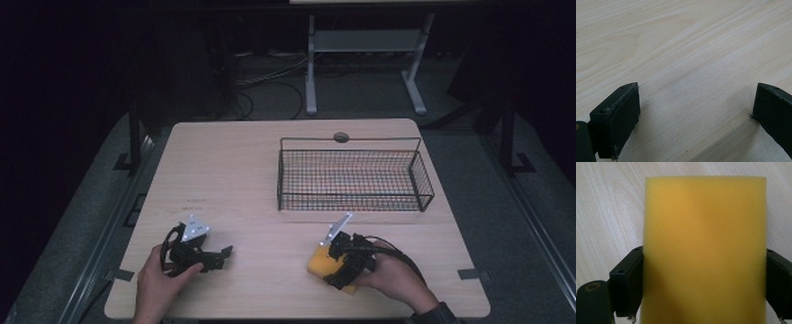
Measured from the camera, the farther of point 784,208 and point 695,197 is point 784,208.
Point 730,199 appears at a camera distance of 74 mm.
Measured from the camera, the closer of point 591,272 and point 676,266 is point 676,266.
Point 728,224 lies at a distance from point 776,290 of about 41 mm.
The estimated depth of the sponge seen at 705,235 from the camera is 75 mm.
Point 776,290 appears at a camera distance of 72 mm.
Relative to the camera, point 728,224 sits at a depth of 75 mm.
